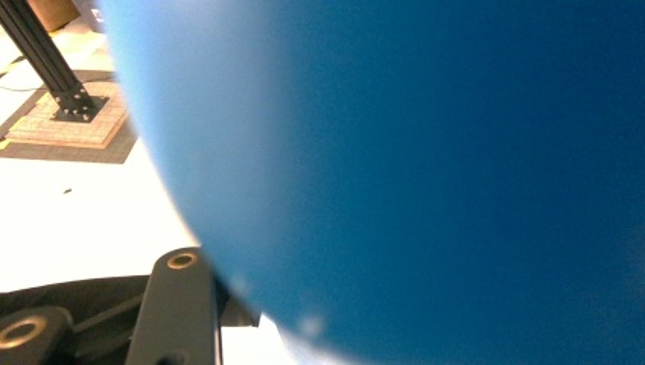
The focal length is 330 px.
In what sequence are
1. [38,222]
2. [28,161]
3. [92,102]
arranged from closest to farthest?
[38,222] < [28,161] < [92,102]

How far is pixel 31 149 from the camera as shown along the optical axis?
132.9cm

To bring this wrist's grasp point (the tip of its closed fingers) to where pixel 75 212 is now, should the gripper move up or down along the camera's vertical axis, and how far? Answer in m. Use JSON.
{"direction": "down", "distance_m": 0.092}

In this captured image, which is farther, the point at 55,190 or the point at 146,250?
the point at 55,190

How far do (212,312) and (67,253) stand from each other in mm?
1248

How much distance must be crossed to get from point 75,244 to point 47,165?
44.0 centimetres

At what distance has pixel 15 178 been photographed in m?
1.229

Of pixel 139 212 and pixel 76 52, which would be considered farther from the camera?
pixel 76 52

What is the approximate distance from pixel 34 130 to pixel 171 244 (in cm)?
91.9

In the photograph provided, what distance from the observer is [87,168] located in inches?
49.95

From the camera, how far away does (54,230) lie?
1.084 meters

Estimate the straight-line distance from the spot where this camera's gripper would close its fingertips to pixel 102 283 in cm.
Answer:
44.3

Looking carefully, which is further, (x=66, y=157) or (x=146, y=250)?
(x=66, y=157)

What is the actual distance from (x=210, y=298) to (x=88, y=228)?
1267 mm

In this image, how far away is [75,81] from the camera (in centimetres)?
139.3

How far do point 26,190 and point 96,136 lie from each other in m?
0.315

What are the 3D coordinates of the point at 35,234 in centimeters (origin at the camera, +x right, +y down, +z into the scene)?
(-93.7, 17.0, 107.5)

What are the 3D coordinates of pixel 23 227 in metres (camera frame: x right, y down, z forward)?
(-0.992, 0.147, 1.093)

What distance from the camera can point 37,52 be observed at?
4.069ft

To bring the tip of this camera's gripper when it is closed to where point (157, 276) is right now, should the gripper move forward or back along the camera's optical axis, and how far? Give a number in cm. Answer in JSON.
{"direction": "back", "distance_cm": 3.2}

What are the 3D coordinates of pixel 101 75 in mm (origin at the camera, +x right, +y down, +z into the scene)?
(-1130, -556, 1684)

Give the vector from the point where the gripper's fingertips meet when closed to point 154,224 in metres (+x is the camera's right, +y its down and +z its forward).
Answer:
(-0.568, 0.130, 0.991)

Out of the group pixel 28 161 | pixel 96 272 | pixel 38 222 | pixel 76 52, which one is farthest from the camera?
pixel 76 52

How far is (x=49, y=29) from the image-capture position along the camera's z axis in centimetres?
203.9

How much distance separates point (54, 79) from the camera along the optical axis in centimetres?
133.0

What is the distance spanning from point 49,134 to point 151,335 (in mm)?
1732

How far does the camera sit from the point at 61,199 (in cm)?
116.7
